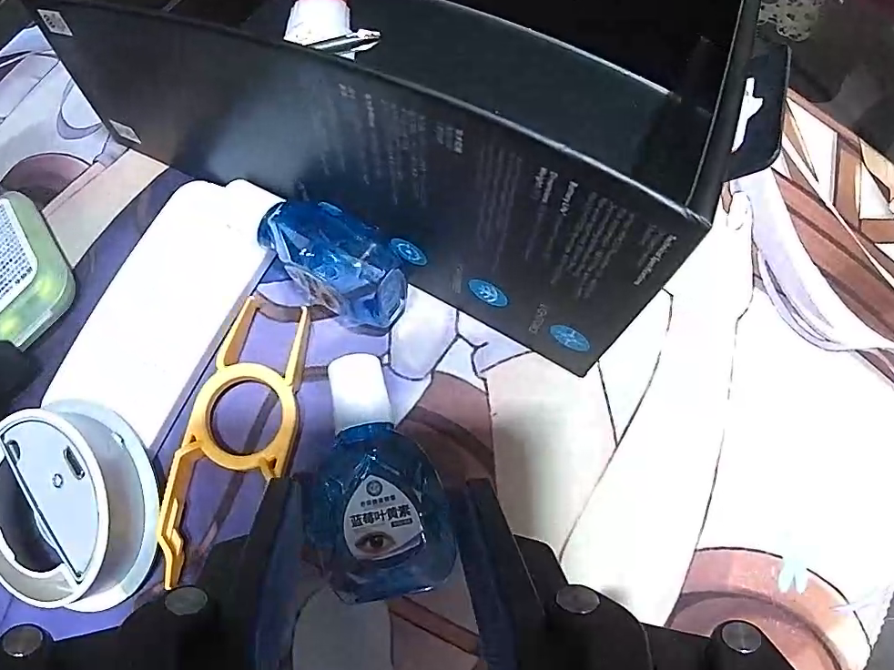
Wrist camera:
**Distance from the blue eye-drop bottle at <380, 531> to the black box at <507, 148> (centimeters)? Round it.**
8cm.

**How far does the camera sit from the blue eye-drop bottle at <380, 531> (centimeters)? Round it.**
11cm.

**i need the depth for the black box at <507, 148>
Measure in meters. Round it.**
0.08m.

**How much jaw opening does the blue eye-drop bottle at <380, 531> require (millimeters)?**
26mm.

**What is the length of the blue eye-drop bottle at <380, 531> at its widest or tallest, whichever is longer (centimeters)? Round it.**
5cm.

